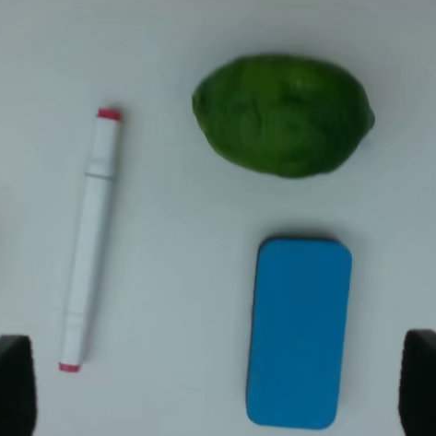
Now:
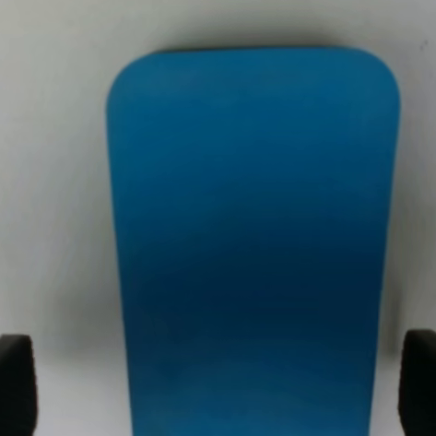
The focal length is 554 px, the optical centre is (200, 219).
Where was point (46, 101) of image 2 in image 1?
[234, 266]
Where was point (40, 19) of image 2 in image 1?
[237, 240]
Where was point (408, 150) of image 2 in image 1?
[361, 294]
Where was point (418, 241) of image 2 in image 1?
[365, 328]
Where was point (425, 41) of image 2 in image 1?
[366, 258]
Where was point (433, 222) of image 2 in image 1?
[371, 321]
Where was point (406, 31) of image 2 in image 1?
[360, 254]
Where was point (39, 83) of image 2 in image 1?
[232, 260]
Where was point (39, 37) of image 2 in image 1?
[235, 246]
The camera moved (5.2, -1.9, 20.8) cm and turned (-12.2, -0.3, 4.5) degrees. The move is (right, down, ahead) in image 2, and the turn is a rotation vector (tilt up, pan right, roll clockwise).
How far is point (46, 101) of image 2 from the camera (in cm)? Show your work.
Match in image 1: (234, 266)
Lens distortion: small
Corrected for the turn = (234, 266) rotated by (12.2, 0.3, -4.5) degrees = (236, 145)
Parallax in x = 236 - 46 = 190 px
Pixels from centre = 236 - 200 = 36 px
Depth = (focal length * move right - pixels from centre * move ahead) / parallax = (554 * 5.2 - 36 * 20.8) / 190 = (2880.8 - 748.8) / 190 = 2132 / 190 = 11.2 cm
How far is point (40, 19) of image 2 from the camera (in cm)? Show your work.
Match in image 1: (237, 240)
Lens distortion: small
Corrected for the turn = (237, 240) rotated by (12.2, 0.3, -4.5) degrees = (237, 118)
Parallax in x = 237 - 40 = 197 px
Pixels from centre = 237 - 200 = 37 px
Depth = (focal length * move right - pixels from centre * move ahead) / parallax = (554 * 5.2 - 37 * 20.8) / 197 = (2880.8 - 769.6) / 197 = 2111.2 / 197 = 10.7 cm
